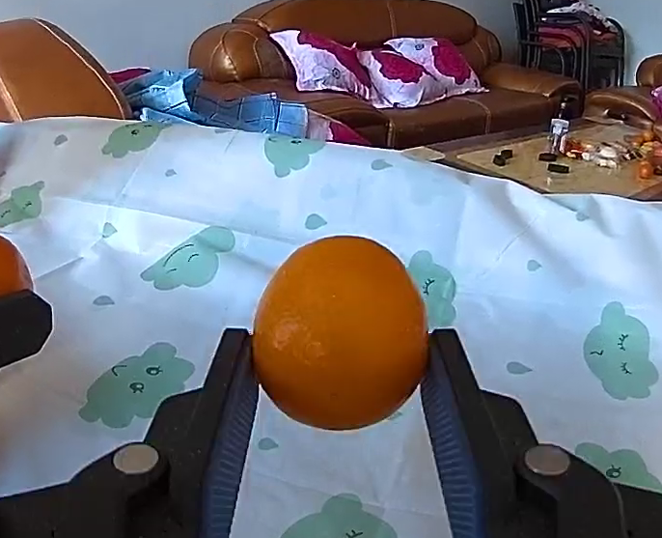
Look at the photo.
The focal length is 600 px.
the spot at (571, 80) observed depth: 10.6 feet
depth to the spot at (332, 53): 8.0 feet
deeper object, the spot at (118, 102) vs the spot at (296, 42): the spot at (296, 42)
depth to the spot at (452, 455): 0.3 feet
